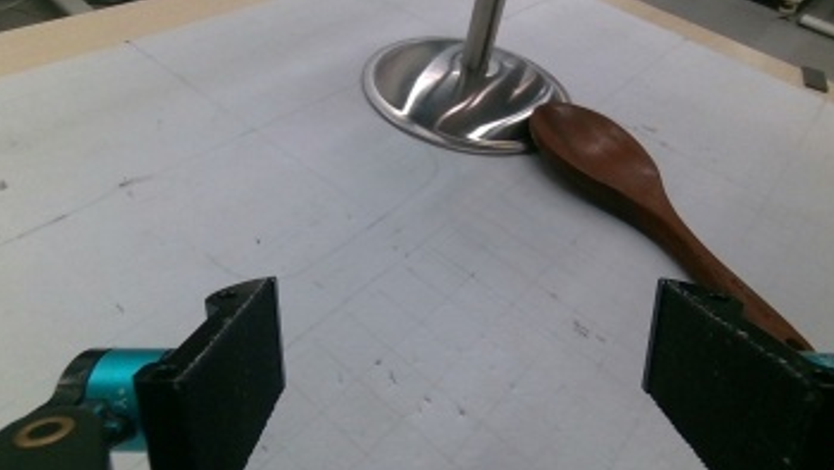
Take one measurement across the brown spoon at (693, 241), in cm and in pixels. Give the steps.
True size ~ 19.9 cm
Endpoints: (542, 106), (809, 344)
Size in pixels = sqrt((809 - 542)**2 + (344 - 106)**2) = 358 px
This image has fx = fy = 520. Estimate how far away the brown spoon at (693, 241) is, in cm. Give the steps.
Distance from the camera = focal length * true size / size in pixels = 520 * 19.9 / 358 = 28.9 cm
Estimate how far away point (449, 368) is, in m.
0.22
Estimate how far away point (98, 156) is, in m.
0.27
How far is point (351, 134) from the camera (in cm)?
31.2
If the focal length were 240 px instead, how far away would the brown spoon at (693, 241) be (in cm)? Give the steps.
Distance from the camera = focal length * true size / size in pixels = 240 * 19.9 / 358 = 13.3 cm
